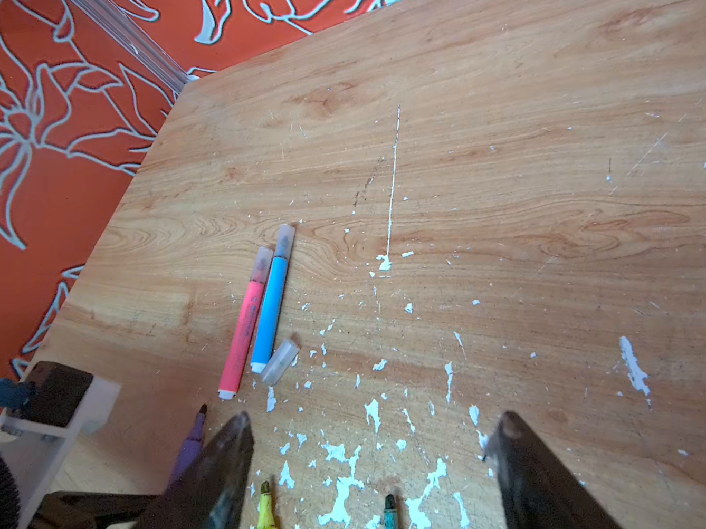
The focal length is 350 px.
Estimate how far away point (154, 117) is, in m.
0.73
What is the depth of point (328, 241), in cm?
34.4
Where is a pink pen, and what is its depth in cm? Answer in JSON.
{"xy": [244, 327], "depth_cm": 33.1}
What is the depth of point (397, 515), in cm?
21.2
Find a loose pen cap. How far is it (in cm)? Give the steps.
Pixel: (280, 361)
Endpoints: (264, 383), (293, 342)
Apparent size = √((293 − 264)² + (383 − 342)²) = 50 px
Physical size ≈ 4.0 cm
Depth = focal length × physical size / apparent size = 350 × 4.0 / 50 = 28.0 cm
